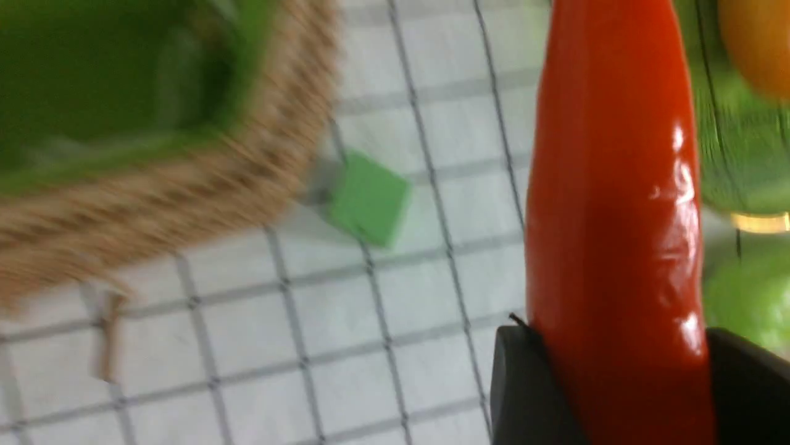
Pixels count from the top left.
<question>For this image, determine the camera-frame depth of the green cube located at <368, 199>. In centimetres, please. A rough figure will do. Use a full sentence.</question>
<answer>The green cube located at <368, 199> appears at a camera distance of 27 cm.</answer>
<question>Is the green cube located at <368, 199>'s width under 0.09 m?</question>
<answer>Yes</answer>
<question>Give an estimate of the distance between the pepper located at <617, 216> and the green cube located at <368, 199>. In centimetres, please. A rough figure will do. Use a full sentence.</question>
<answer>The segment joining the pepper located at <617, 216> and the green cube located at <368, 199> has a length of 20 cm.</answer>
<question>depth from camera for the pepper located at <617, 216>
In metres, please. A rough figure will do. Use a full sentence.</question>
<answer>Along the camera's viewing axis, the pepper located at <617, 216> is 0.08 m out.</answer>
